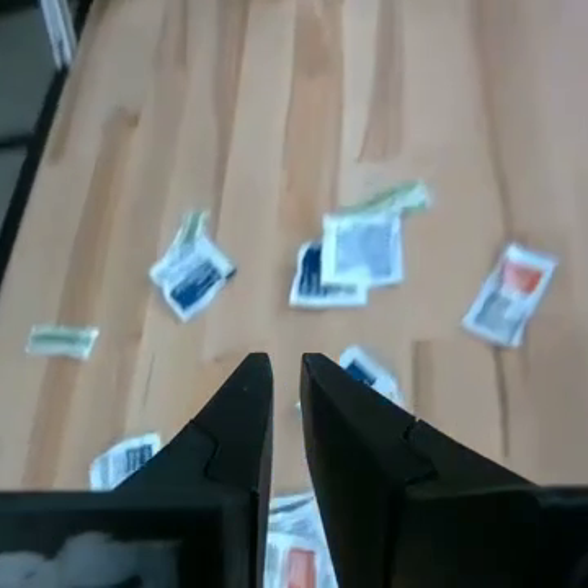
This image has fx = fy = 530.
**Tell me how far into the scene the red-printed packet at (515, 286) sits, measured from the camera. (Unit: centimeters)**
30.4 centimeters

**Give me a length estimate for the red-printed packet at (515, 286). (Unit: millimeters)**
59 millimeters

